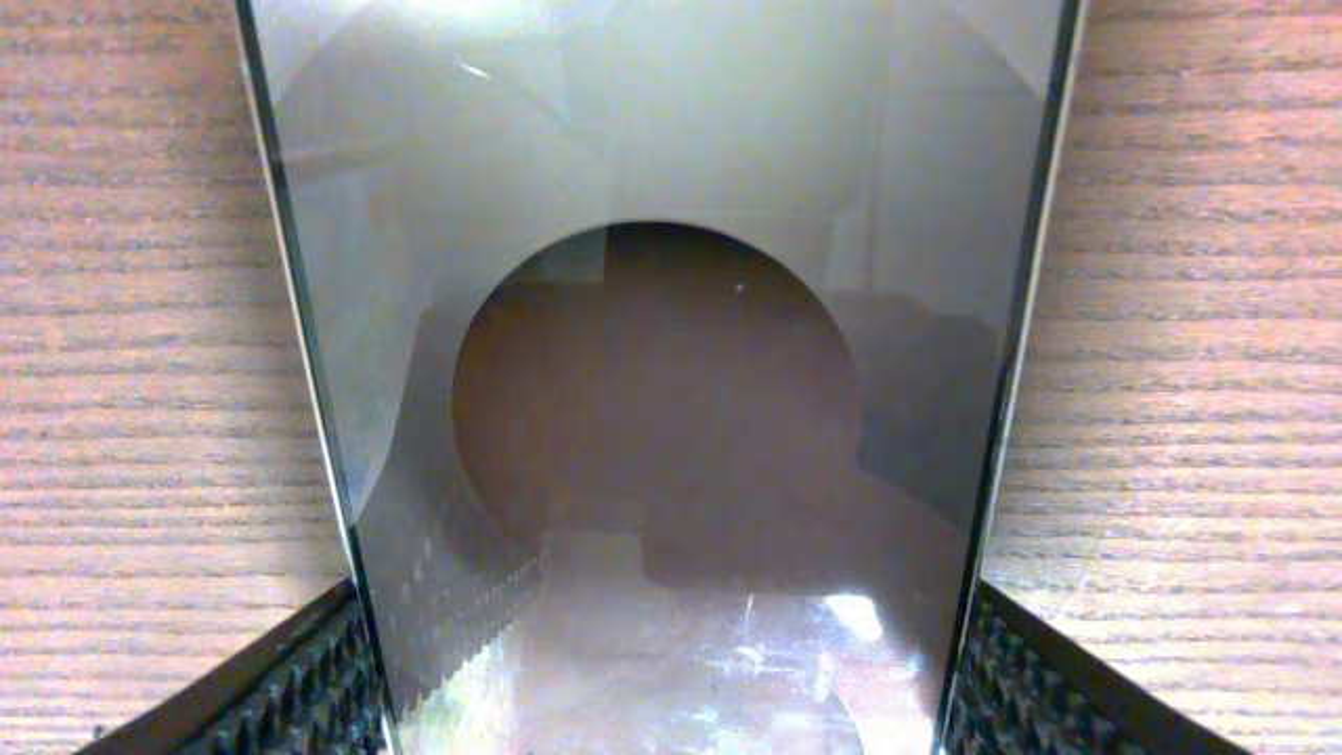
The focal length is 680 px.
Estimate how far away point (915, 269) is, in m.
0.073
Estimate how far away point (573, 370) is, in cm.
7.8
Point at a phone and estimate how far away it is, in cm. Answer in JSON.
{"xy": [659, 217], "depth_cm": 7.1}
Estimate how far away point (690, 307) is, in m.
0.075
